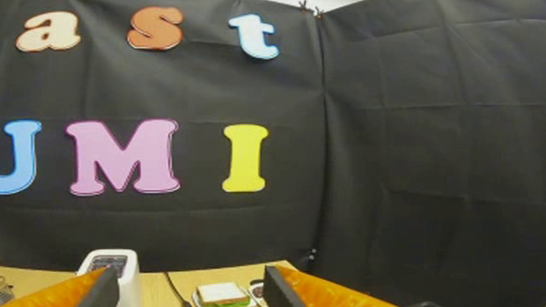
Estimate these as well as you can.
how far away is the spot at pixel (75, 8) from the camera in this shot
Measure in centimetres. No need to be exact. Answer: roughly 67 centimetres
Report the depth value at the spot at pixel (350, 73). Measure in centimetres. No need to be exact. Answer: roughly 101 centimetres
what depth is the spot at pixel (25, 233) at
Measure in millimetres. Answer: roughly 579 millimetres
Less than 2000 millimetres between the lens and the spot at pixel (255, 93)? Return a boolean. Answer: true
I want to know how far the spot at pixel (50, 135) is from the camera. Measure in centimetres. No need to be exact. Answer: roughly 64 centimetres
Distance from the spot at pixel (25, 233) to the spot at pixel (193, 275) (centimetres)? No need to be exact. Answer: roughly 59 centimetres
